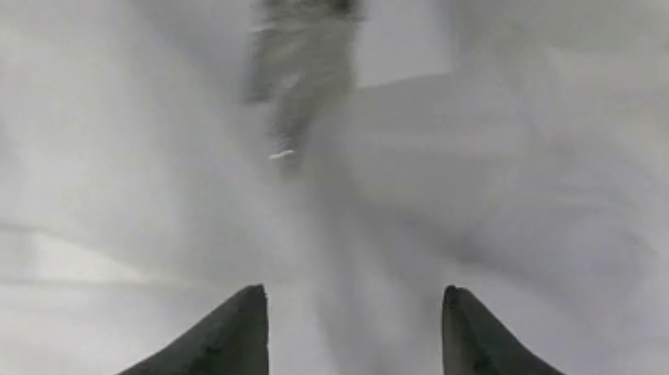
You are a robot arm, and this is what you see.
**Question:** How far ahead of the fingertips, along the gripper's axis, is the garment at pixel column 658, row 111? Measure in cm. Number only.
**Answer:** 5.2

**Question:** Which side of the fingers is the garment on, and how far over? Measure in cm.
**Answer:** 7.2 to the right

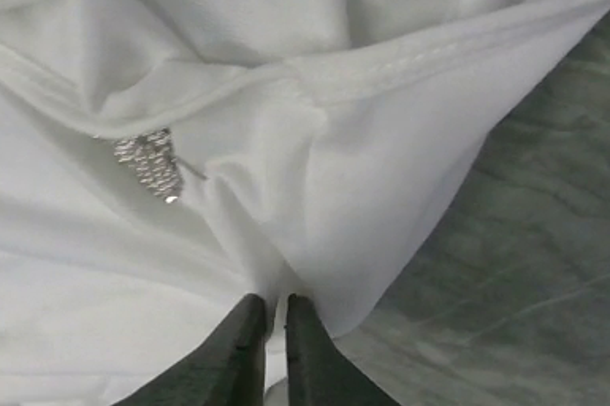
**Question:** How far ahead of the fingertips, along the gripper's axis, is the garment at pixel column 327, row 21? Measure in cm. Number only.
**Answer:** 1.5

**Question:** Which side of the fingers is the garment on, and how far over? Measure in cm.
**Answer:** 1.1 to the right

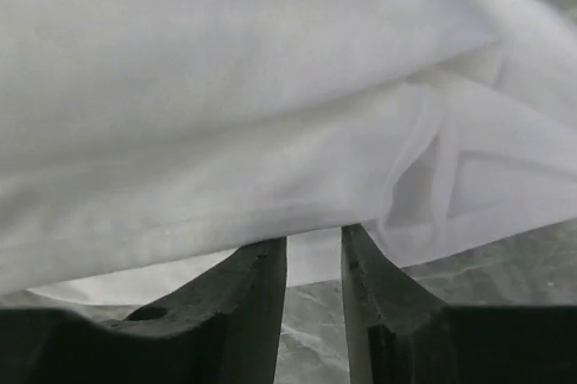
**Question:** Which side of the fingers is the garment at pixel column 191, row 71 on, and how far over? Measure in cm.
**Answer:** 2.5 to the left

